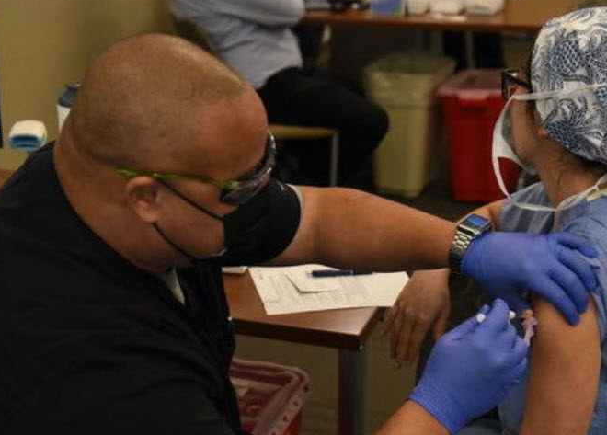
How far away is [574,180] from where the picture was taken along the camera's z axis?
137 cm

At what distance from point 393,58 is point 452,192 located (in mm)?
684

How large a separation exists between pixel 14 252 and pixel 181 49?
1.00ft

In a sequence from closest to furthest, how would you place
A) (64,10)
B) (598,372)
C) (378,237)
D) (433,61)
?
(598,372) → (378,237) → (64,10) → (433,61)

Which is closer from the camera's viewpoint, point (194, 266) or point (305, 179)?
point (194, 266)

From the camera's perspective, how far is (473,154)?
12.8 ft

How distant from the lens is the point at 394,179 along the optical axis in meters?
4.04

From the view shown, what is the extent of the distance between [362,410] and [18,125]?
3.36ft

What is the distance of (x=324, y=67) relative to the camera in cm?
516

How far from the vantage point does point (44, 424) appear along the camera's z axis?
0.96 metres

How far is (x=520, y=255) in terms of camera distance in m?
1.35

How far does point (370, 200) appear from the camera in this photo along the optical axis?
5.18 ft

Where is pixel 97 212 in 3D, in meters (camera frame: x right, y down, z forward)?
(-0.24, -0.01, 1.08)

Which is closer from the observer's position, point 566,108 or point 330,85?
point 566,108

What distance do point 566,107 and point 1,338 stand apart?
799 millimetres

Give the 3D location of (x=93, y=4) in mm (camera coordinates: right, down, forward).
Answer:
(-816, -828, 3626)

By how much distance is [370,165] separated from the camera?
4.31 m

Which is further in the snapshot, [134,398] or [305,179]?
[305,179]

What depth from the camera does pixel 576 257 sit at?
1271mm

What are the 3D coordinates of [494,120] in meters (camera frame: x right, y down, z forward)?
(0.77, -0.39, 3.80)

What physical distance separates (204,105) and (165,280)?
26 centimetres

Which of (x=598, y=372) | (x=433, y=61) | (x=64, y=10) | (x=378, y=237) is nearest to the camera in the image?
(x=598, y=372)

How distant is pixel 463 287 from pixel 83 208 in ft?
5.24
